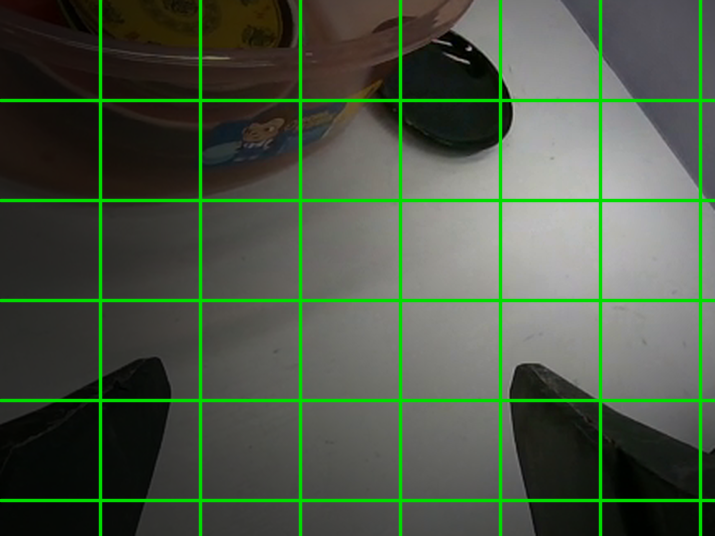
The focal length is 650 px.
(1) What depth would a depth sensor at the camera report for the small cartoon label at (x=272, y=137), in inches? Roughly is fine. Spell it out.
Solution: Sixteen inches.
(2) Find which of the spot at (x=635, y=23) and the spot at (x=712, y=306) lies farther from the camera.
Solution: The spot at (x=635, y=23).
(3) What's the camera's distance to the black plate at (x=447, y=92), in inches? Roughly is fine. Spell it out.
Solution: Twenty-four inches.
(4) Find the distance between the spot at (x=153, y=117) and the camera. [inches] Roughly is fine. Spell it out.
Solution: Fourteen inches.
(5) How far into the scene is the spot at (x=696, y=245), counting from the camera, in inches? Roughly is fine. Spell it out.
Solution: Twenty-six inches.
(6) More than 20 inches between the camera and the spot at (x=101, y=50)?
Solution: No.
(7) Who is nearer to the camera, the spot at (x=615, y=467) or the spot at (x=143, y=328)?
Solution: The spot at (x=615, y=467).
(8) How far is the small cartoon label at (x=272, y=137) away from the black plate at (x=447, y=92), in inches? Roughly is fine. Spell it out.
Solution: Ten inches.
